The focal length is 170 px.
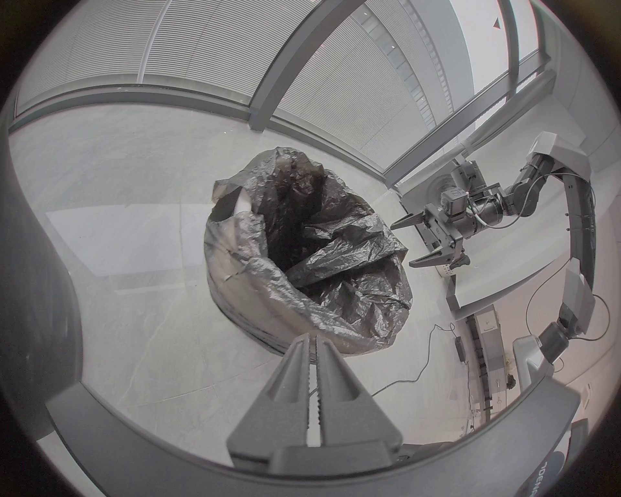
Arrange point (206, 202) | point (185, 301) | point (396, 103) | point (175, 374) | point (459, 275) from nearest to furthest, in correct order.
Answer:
point (175, 374) → point (185, 301) → point (206, 202) → point (396, 103) → point (459, 275)

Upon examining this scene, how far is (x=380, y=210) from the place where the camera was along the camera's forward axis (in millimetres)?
1110

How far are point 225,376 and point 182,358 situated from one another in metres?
0.081

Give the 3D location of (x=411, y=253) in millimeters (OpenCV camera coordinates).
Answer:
(730, 35, 1110)

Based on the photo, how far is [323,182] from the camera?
22.6cm

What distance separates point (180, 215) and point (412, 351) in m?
0.910

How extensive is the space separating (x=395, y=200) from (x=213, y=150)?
5.554 ft

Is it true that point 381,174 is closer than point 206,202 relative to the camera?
No

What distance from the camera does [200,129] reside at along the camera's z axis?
457 millimetres

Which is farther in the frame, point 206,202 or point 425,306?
point 425,306

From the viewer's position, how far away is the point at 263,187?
14.8 cm

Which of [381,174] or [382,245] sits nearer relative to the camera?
[382,245]

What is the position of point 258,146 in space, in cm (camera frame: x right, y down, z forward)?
(-21.6, -41.9, 60.7)

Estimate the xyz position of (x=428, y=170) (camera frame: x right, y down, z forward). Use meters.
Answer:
(1.299, -0.868, 1.519)

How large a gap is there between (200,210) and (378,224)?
0.381 meters

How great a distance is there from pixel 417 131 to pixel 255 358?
6.133 ft

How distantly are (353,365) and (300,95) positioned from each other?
1159mm

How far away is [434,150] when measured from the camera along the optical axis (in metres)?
1.232

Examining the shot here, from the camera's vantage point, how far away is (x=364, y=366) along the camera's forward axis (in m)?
0.406

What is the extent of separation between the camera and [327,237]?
257mm

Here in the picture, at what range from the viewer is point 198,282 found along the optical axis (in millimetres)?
280

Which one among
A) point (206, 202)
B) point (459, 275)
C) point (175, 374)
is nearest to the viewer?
point (175, 374)

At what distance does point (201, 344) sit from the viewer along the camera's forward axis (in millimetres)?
235
